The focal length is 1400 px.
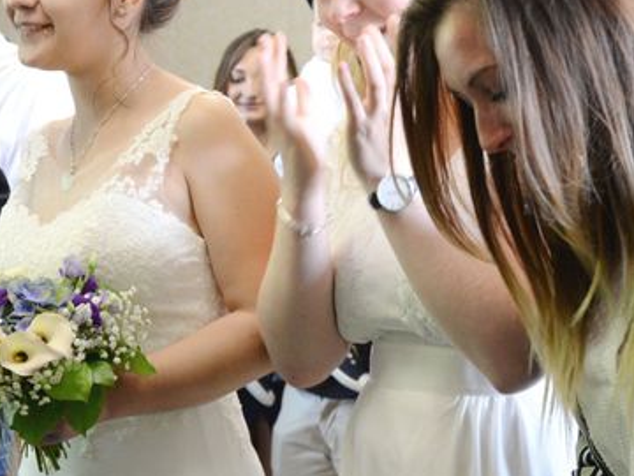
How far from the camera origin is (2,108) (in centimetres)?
368

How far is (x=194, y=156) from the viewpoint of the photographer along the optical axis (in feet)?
7.43

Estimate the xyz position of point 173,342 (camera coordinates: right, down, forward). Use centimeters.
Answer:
(-23, 17, 224)

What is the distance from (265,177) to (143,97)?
0.28 meters

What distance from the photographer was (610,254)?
4.54 ft

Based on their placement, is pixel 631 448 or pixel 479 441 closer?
pixel 631 448

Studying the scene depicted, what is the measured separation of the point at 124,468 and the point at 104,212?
0.41 metres

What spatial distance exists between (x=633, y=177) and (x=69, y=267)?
3.54 ft

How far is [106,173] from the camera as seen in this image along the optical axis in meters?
2.30

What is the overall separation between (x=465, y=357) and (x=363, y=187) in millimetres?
268

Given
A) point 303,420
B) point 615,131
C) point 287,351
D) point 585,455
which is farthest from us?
point 303,420

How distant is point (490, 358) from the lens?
183 centimetres

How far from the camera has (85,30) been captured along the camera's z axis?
233 centimetres

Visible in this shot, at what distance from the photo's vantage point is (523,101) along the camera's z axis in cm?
130

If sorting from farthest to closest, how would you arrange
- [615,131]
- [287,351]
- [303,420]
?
[303,420]
[287,351]
[615,131]

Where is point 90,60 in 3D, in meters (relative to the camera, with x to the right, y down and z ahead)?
(-0.38, -0.30, 2.36)

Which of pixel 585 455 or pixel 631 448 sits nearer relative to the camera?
pixel 631 448

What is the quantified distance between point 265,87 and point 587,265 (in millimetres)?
637

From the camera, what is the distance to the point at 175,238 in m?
2.24

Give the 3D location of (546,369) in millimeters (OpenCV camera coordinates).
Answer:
(260, 148, 1594)

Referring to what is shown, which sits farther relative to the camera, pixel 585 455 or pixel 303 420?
pixel 303 420

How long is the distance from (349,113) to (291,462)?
227 cm

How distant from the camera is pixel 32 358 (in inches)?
79.1
